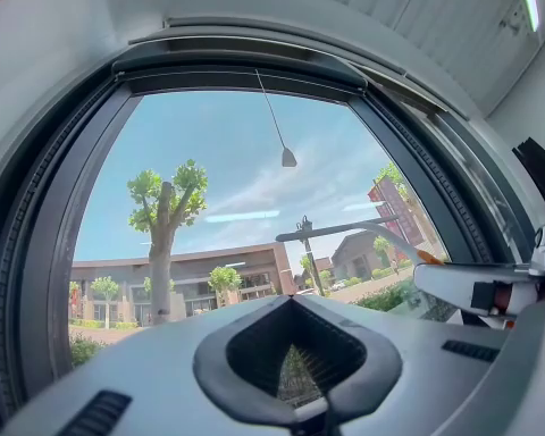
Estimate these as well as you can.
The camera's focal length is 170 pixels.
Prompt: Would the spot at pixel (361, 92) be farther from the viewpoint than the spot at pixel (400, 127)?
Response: Yes.

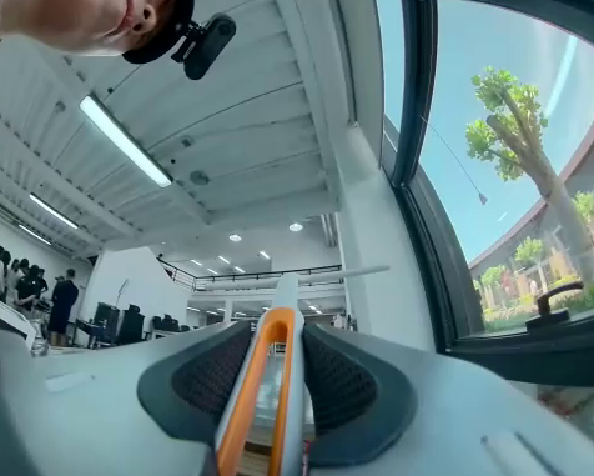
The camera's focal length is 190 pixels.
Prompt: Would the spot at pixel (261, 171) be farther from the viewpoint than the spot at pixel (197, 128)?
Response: Yes.

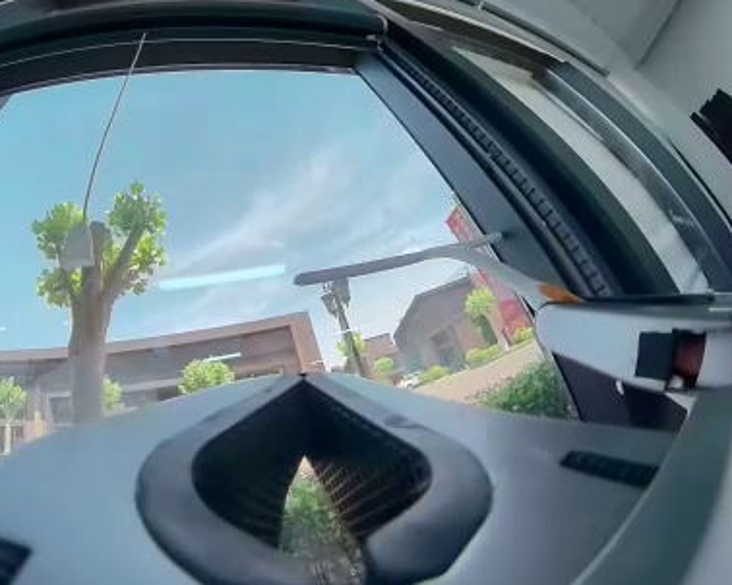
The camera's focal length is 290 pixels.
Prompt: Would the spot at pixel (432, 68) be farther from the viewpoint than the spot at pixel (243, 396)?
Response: Yes.

